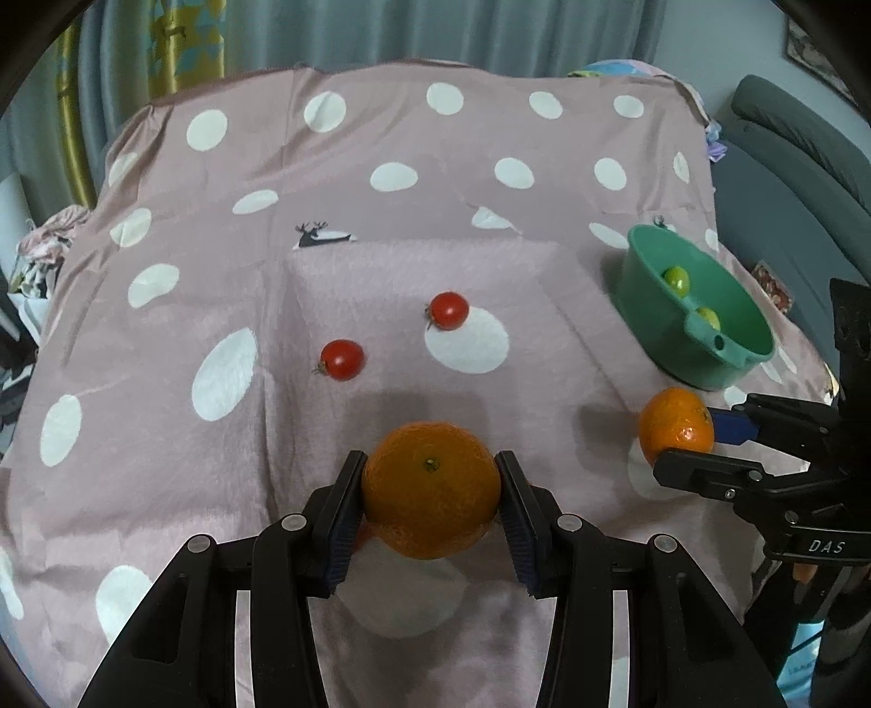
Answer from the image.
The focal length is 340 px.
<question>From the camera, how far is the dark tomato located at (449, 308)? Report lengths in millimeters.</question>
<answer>254 mm</answer>
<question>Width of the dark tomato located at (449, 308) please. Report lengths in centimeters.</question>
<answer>3.0 cm</answer>
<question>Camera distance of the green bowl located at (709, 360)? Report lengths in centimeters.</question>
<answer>21.3 cm</answer>
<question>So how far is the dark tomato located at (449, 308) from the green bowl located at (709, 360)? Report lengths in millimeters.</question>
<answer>228 mm</answer>
